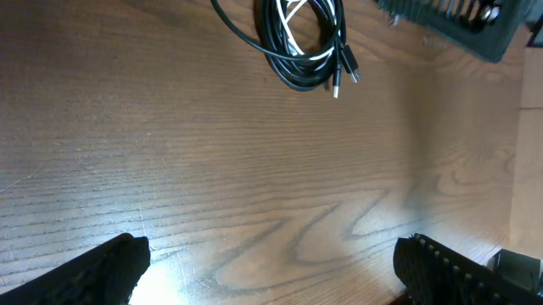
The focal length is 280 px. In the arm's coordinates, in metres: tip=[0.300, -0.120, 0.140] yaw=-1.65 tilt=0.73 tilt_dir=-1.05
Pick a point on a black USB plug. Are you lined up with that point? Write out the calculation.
Black USB plug: pixel (349, 63)
Going straight down, the gripper lands at: (156, 184)
Gap right in the picture ≈ 0.193 m
Gap up in the picture ≈ 0.119 m
Picture right, in the arm's axes = (cos(yaw), sin(yaw)) = (cos(-1.65), sin(-1.65)) = (-0.079, -0.997)
Picture up, in the arm's axes = (-sin(yaw), cos(yaw)) = (0.997, -0.079)
Move = gap right × picture right + gap up × picture up = 0.193 × (-0.079, -0.997) + 0.119 × (0.997, -0.079) = (0.103, -0.202) m
Target = tip + move = (0.300, -0.120) + (0.103, -0.202) = (0.403, -0.322) m
Distance to move = √(0.103² + (-0.202)²) = 0.227 m
Lined up (within 0.02 m)? 0.227 ≥ 0.02, so no
